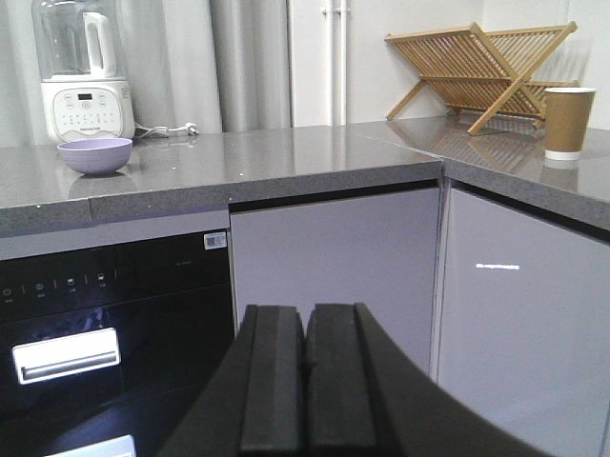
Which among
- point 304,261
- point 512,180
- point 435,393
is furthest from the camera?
point 304,261

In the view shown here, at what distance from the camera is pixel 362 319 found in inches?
4.15

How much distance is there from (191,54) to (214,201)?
27.78 inches

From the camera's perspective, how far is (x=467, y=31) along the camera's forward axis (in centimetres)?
116.4

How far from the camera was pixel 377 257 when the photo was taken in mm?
1018

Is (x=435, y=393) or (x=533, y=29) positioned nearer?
(x=435, y=393)

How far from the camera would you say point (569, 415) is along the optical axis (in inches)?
31.45

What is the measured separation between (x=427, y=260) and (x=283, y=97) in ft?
2.36

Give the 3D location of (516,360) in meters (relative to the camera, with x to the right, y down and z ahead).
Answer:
(0.399, 0.277, 0.898)

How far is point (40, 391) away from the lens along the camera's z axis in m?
0.84

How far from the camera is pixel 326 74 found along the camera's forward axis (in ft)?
4.93

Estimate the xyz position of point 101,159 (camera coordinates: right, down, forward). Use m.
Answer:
(-0.374, -0.100, 0.878)

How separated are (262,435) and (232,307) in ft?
2.90

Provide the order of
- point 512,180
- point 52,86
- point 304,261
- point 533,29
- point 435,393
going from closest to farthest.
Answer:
point 435,393, point 512,180, point 304,261, point 52,86, point 533,29

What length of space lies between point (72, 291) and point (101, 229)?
0.12 metres

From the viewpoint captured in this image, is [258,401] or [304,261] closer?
[258,401]

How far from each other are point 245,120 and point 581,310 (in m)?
1.04

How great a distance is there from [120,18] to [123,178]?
614mm

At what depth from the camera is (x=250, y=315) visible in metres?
0.11

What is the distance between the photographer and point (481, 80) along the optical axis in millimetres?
1346

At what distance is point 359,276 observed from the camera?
1.02 meters

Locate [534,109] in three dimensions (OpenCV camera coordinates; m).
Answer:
(0.630, -0.287, 1.304)

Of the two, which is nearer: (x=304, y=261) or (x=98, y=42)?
(x=304, y=261)
